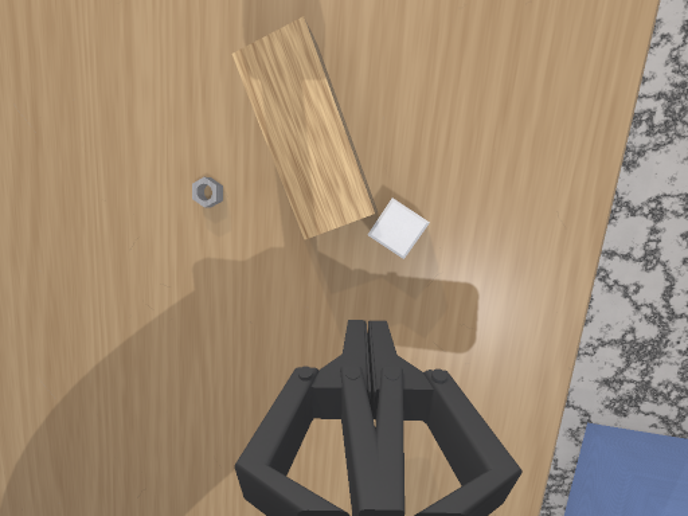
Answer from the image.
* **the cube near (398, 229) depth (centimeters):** 14
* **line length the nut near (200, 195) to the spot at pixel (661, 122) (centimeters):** 121
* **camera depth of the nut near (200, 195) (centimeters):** 17
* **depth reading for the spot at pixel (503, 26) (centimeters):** 14
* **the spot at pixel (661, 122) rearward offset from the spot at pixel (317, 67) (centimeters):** 75
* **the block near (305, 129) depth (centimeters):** 13
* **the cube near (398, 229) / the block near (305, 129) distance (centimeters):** 6
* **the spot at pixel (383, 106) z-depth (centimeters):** 15
